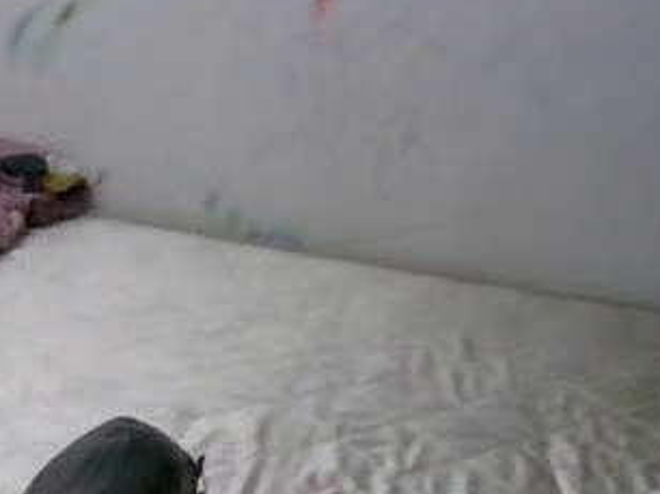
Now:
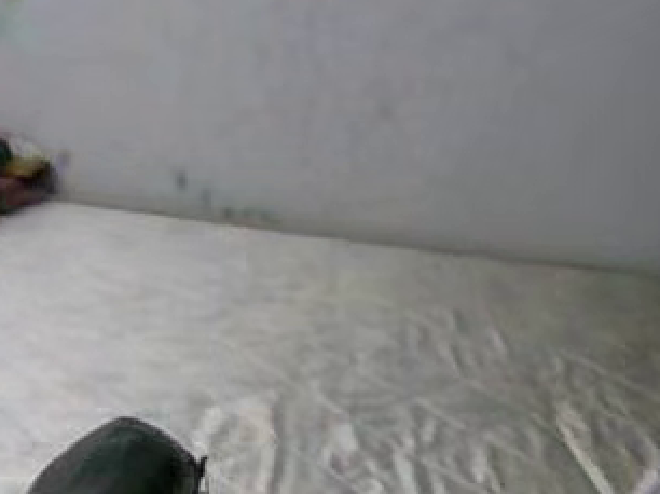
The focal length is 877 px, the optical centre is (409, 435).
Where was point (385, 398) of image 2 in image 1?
[375, 419]
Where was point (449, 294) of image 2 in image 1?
[461, 322]
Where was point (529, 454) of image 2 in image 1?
[511, 482]
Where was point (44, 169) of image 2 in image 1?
[79, 185]
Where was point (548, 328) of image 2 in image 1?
[556, 360]
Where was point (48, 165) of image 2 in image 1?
[84, 181]
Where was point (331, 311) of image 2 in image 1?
[337, 333]
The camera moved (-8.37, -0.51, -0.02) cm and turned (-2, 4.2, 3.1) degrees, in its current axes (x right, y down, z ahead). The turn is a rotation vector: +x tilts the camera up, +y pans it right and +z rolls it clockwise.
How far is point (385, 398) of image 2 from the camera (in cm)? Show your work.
In image 1: (375, 419)
Lens distortion: small
Corrected for the turn = (375, 419) rotated by (2, -4.2, -3.1) degrees = (309, 392)
Disparity in x = 309 - 385 = -76 px
Pixels from centre = 309 - 409 = -100 px
Depth = (focal length * move right - pixels from centre * move ahead) / disparity = (877 * (-8.37) - (-100) * (-0.02)) / (-76) = (-7340.49 - 2) / (-76) = -7342.49 / (-76) = 96.6 cm
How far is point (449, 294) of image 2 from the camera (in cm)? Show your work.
In image 1: (461, 322)
Lens distortion: small
Corrected for the turn = (461, 322) rotated by (2, -4.2, -3.1) degrees = (390, 290)
Disparity in x = 390 - 449 = -59 px
Pixels from centre = 390 - 409 = -19 px
Depth = (focal length * move right - pixels from centre * move ahead) / disparity = (877 * (-8.37) - (-19) * (-0.02)) / (-59) = (-7340.49 - 0.38) / (-59) = -7340.87 / (-59) = 124.4 cm
